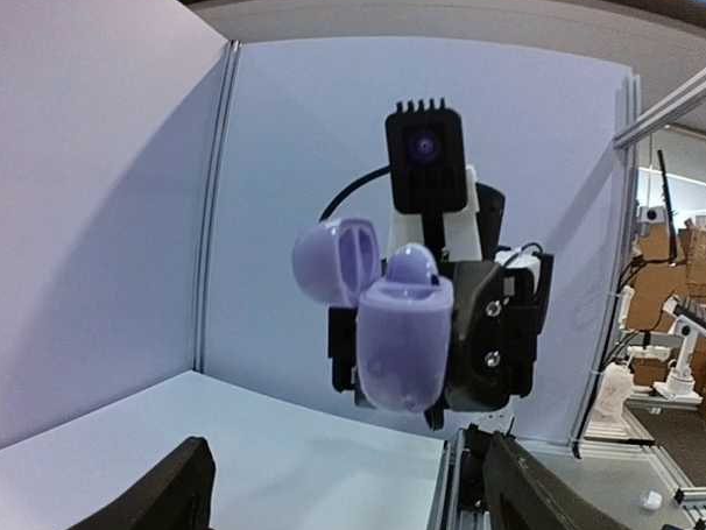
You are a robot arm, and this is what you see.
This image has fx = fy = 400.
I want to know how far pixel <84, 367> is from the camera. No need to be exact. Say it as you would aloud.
sixty-eight centimetres
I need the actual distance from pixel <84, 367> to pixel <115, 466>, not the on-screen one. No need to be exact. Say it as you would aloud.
twenty-four centimetres
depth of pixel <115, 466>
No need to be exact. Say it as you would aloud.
fifty-four centimetres
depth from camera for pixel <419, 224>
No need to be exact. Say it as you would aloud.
nineteen centimetres
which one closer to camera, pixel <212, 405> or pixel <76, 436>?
pixel <76, 436>
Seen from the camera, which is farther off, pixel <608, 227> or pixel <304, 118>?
pixel <304, 118>
